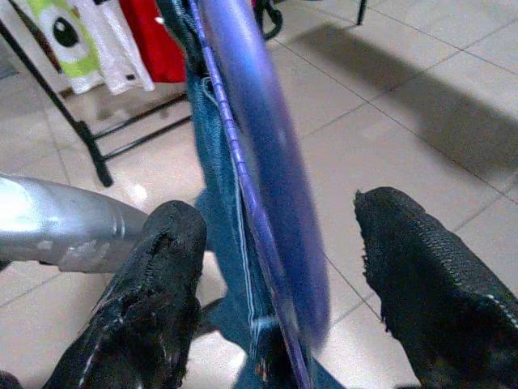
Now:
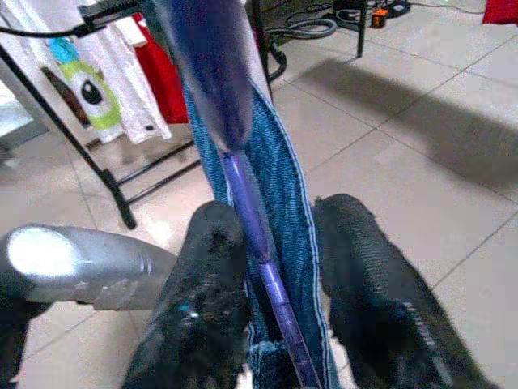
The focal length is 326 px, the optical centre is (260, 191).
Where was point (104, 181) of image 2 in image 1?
[78, 133]
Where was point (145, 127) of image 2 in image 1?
[125, 76]
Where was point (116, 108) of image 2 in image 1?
[93, 52]
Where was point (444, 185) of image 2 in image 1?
[430, 166]
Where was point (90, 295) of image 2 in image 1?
[54, 255]
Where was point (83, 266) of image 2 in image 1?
[48, 224]
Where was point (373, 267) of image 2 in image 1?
on the gripper
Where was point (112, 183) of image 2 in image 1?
[87, 136]
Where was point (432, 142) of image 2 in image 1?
[423, 121]
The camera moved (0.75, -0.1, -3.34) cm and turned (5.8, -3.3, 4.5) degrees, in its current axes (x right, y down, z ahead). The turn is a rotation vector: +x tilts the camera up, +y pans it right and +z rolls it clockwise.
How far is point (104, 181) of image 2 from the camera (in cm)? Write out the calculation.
In image 1: (78, 133)
Lens distortion: small
Without the rotation = (78, 133) rotated by (-5.8, 3.3, -4.5) degrees = (101, 181)
Shift in x = 101 - 104 = -3 px, too small to triangulate
Depth by eye ≈ 129.3 cm
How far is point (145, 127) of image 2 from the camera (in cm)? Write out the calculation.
In image 1: (125, 76)
Lens distortion: small
Without the rotation = (125, 76) rotated by (-5.8, 3.3, -4.5) degrees = (143, 124)
Shift in y = 124 - 127 = -3 px, too small to triangulate
Depth by eye ≈ 115.7 cm
